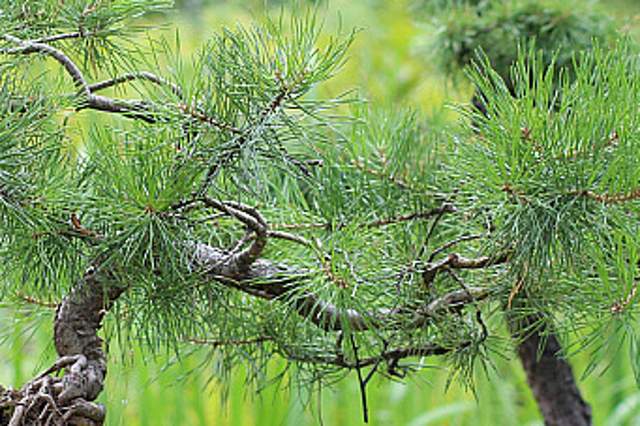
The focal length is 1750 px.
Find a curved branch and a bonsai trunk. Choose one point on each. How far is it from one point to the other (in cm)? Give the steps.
Curved branch: at (310, 303), depth ≈ 104.7 cm
Bonsai trunk: at (565, 415), depth ≈ 135.9 cm
Offset across the image ≈ 22.9 cm
Depth offset = 135.9 - 104.7 = 31.2 cm
Total distance = √(offset across the image² + depth offset²) = √(22.9² + 31.2²) = 38.7 cm
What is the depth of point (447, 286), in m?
1.054
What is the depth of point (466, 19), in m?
1.324
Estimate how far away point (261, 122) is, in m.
0.981
